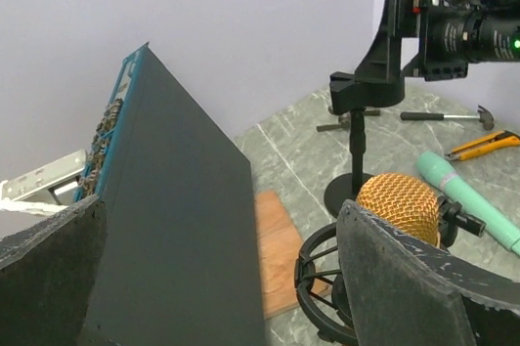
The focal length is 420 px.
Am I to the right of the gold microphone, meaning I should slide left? No
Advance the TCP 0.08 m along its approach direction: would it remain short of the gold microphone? No
